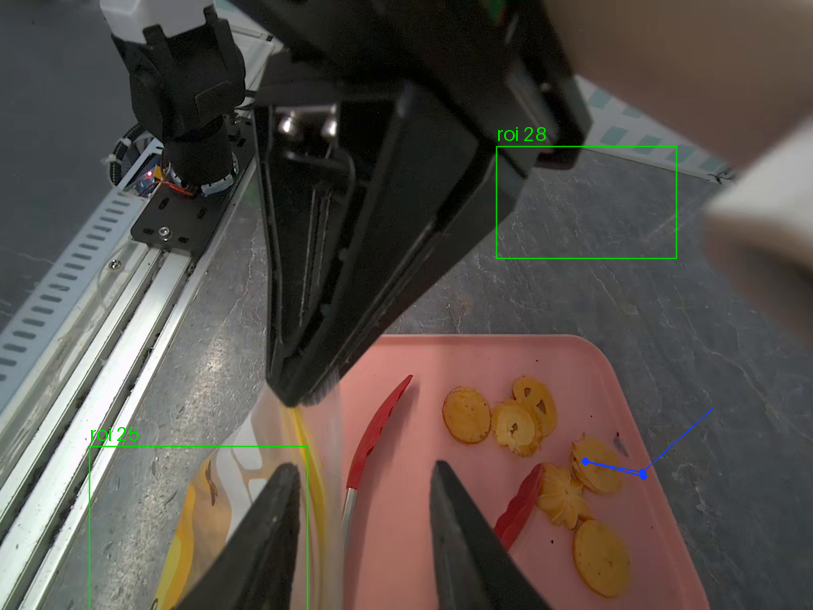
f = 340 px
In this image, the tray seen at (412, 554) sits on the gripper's right.
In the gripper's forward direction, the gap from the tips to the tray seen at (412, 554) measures 3.0 in.
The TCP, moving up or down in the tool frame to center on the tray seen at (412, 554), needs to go 6.7 in down.
